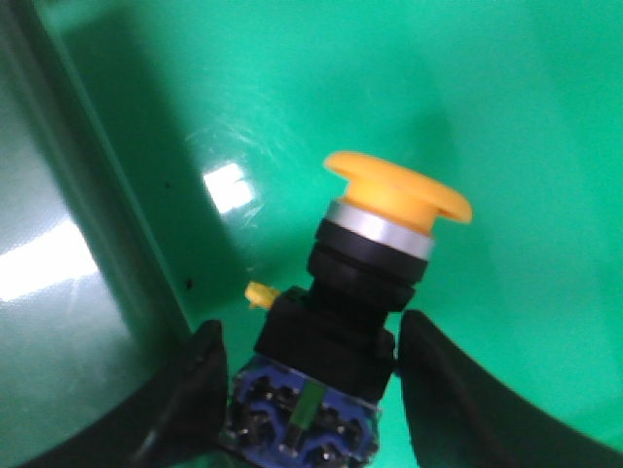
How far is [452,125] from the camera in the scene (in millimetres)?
194

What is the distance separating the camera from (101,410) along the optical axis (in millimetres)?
131

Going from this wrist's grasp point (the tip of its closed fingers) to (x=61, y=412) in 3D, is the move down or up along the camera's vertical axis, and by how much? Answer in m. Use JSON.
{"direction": "down", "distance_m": 0.019}

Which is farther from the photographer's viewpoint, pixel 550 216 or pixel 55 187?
pixel 550 216

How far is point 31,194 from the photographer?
0.405ft

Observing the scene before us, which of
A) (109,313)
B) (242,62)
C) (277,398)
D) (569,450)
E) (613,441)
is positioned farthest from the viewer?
(613,441)

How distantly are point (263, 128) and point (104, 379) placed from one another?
0.349 feet

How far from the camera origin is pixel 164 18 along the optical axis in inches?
7.23

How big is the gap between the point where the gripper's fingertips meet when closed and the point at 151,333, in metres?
0.048

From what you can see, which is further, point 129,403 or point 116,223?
point 116,223

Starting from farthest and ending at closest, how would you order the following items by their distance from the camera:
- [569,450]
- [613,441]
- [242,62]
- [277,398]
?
1. [613,441]
2. [242,62]
3. [277,398]
4. [569,450]

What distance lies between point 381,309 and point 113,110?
0.133m

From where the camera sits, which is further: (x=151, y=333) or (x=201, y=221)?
(x=201, y=221)

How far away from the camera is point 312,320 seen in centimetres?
10.9

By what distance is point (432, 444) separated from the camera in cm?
9.3

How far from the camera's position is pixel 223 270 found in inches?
7.67

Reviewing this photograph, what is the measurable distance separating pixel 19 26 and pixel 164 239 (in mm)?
90

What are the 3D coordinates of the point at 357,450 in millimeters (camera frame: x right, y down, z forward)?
(11, 49, 103)

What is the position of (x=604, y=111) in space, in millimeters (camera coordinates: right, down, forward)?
(120, -45, 196)

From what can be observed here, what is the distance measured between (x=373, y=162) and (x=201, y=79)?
104mm

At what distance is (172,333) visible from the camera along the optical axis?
0.445ft

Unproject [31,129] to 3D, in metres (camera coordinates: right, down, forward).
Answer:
(-0.070, -0.024, 0.122)

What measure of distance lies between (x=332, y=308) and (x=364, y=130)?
10.1cm

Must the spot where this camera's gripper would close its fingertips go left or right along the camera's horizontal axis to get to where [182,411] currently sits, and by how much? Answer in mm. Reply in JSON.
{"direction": "left", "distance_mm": 24}

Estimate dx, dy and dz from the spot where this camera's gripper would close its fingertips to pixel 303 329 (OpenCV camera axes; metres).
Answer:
(-0.004, -0.008, -0.008)

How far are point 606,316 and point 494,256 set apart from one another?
0.189ft

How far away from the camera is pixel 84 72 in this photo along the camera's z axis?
181 millimetres
